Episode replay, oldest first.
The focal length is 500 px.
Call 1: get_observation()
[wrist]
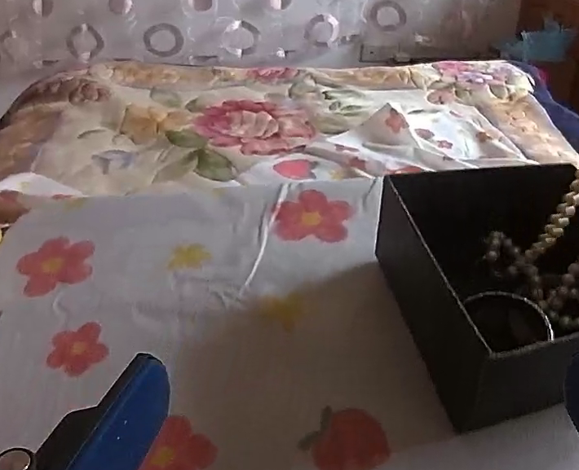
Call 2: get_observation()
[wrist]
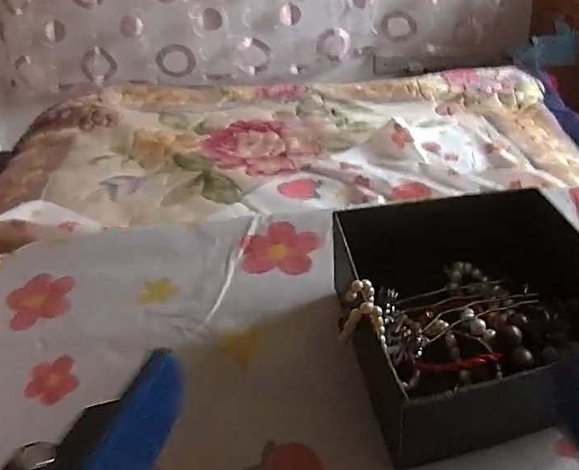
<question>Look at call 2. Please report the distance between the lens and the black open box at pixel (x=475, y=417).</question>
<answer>About 18.3 cm</answer>
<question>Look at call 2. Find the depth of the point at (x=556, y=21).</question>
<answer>About 176.0 cm</answer>
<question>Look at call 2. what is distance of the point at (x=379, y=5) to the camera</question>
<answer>About 190.2 cm</answer>
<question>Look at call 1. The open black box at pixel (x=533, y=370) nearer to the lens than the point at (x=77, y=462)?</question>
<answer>No</answer>
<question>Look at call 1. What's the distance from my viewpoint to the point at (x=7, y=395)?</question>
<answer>About 21.6 cm</answer>
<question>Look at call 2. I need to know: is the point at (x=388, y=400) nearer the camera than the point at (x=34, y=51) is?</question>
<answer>Yes</answer>
